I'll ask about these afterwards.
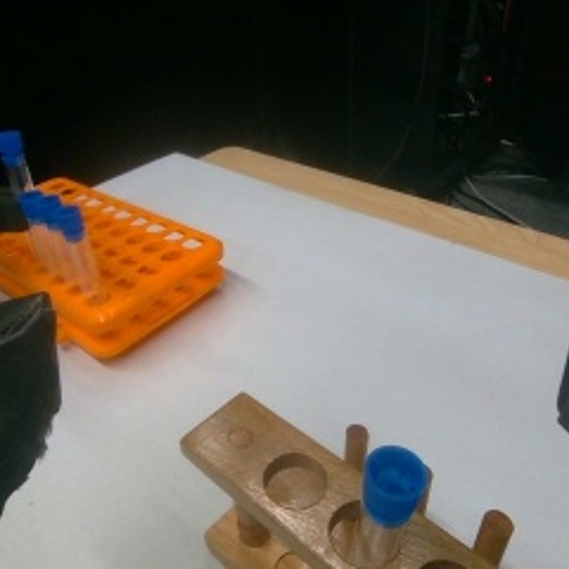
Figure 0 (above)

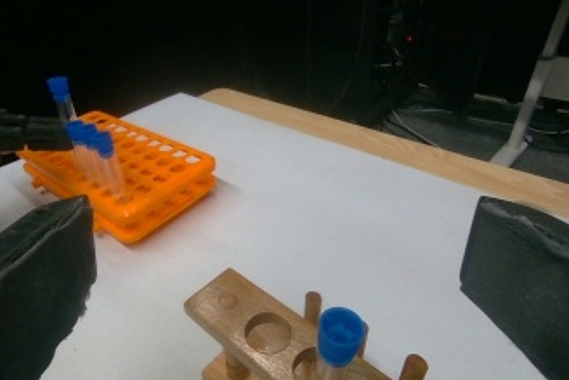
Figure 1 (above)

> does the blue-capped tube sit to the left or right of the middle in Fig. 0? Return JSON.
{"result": "left"}
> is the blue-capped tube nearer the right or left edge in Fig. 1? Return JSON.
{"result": "left"}
